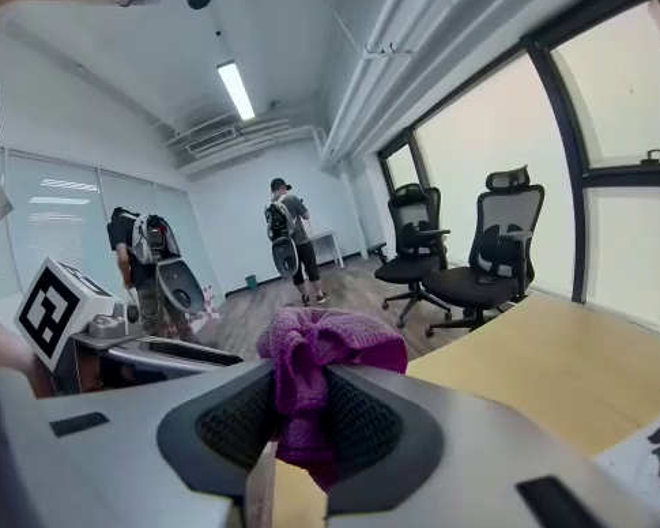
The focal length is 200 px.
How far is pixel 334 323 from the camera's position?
109 millimetres

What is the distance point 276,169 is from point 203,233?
1990mm

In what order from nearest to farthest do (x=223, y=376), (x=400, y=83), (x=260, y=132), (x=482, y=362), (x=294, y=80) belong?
(x=223, y=376)
(x=482, y=362)
(x=400, y=83)
(x=294, y=80)
(x=260, y=132)

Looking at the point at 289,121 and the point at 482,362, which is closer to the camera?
the point at 482,362

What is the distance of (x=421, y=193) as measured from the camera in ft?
5.422

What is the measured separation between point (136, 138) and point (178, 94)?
88.3cm

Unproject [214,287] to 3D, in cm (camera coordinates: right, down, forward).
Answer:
(-227.9, 48.0, 366.8)

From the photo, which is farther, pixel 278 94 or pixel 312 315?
pixel 278 94

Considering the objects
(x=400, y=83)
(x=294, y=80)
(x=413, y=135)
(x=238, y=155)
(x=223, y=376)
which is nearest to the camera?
(x=223, y=376)

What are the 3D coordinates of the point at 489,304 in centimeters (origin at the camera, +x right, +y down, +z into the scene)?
(77.6, 19.2, 87.9)

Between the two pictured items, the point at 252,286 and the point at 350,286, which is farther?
the point at 252,286

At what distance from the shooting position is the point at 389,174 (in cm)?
305.8

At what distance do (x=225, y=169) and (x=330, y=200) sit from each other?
2236 mm

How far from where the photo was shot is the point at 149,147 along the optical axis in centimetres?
219.5

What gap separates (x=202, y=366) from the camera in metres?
0.127

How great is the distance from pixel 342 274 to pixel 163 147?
3895 millimetres

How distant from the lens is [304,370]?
9.3 cm

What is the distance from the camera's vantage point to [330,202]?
13.163ft

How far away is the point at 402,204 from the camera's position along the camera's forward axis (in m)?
1.866

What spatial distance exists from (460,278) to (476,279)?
0.326ft

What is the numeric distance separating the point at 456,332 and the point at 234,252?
12.797ft

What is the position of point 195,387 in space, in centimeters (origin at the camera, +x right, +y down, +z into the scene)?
(-5.0, 4.8, 6.1)

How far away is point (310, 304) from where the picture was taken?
264.0 centimetres
